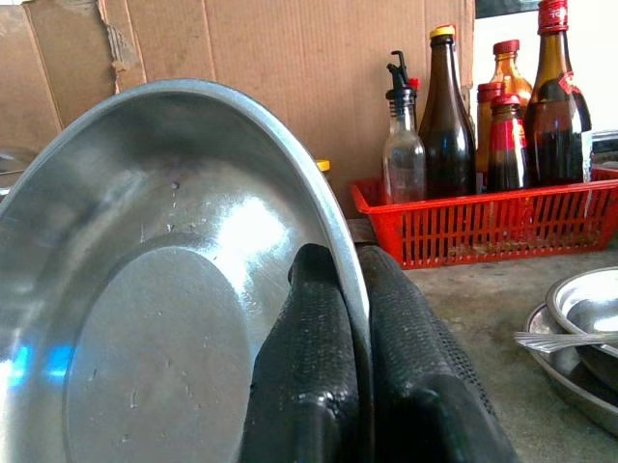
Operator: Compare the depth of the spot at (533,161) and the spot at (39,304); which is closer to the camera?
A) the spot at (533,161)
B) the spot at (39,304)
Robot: B
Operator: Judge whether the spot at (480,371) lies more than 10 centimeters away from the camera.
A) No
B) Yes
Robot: B
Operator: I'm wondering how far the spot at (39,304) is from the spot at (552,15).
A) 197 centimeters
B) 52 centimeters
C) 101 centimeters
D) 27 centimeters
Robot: B
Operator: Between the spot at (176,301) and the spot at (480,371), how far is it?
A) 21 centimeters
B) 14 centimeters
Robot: A
